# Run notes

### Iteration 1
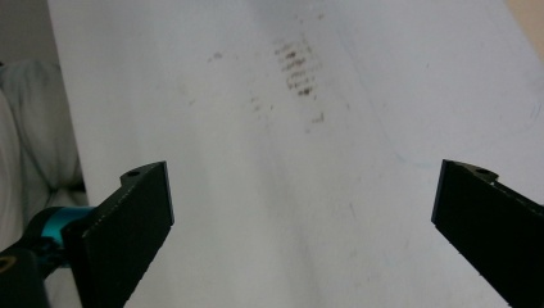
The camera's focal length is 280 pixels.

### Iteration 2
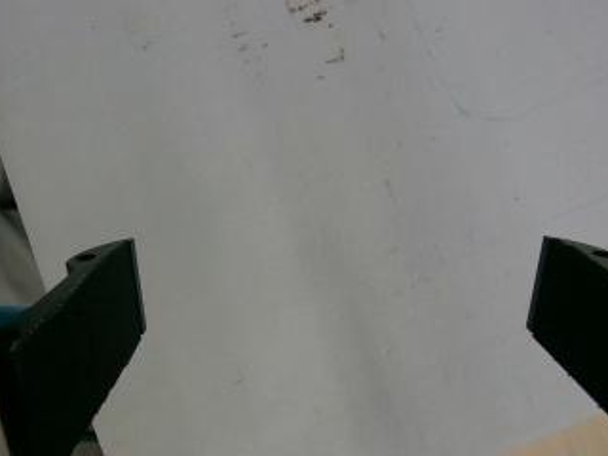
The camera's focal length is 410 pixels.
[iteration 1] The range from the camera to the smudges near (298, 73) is 30.0 centimeters.
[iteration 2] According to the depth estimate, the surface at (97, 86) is 28.1 centimeters from the camera.
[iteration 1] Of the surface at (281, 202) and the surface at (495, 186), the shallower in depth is the surface at (495, 186).
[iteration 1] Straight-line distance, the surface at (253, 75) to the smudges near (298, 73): 4.8 centimeters.
